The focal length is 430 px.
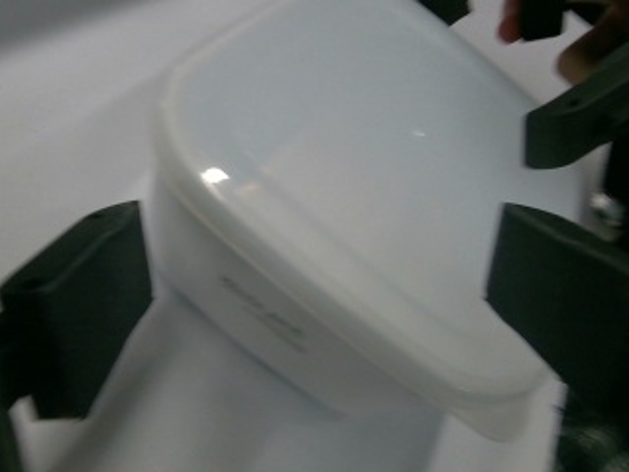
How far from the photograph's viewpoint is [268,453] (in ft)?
0.41

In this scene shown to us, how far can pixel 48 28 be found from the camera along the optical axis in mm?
163

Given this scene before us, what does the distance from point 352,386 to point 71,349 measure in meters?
0.08

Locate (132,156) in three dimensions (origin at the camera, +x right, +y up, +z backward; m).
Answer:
(-0.067, 0.030, -0.154)

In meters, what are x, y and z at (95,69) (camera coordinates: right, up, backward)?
(-0.088, 0.067, -0.164)

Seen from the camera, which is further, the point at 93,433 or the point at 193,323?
the point at 193,323

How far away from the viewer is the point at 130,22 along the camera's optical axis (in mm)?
184

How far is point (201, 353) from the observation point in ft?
0.43

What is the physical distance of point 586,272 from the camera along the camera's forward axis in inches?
2.97

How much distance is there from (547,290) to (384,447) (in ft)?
0.29

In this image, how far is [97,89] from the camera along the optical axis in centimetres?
16.0

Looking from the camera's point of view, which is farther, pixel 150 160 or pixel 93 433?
pixel 150 160

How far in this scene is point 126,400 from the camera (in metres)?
0.12

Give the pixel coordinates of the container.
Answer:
(337, 148)

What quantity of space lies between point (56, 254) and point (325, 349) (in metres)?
0.07

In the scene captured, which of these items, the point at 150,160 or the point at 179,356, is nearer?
the point at 179,356

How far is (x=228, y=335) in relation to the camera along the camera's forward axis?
13.7 cm
